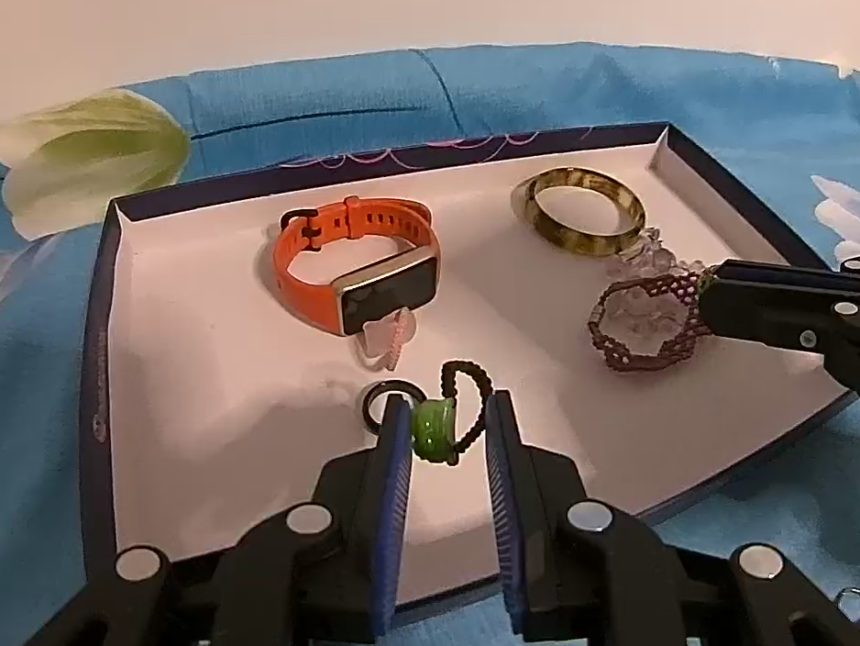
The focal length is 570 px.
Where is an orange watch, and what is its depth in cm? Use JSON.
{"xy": [401, 282], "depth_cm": 20.4}
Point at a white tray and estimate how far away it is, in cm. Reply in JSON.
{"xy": [217, 406], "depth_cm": 17.8}
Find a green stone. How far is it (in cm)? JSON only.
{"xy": [436, 414], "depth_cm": 12.2}
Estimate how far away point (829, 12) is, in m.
0.402
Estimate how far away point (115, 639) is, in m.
0.050
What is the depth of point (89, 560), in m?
0.106
